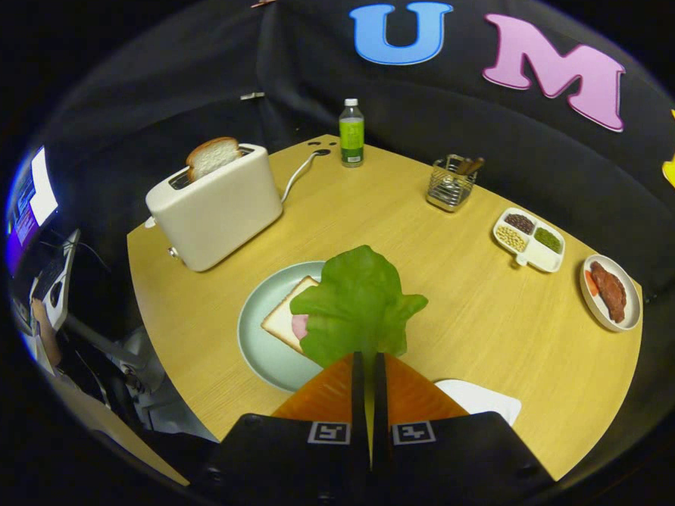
Q1. Camera-to-bread seen at (285, 318) range? Tell me briefly.
A1. Around 285 mm.

Q2. Identify whichever of the surface at (362, 186) and the plate seen at (258, 338) lies farther from the camera. Tell me briefly.
A2. The more distant is the surface at (362, 186).

Q3. Give me the depth of the surface at (464, 149). Tell me briefly.
A3. Depth: 529 mm.

Q4. Estimate how far from the lens the surface at (344, 388) is. Tell me briefly.
A4. Roughly 99 mm from the viewpoint.

Q5. Which has the lower depth value, the surface at (497, 370) or the surface at (366, 229)? Tell me briefly.
A5. Closer: the surface at (497, 370)

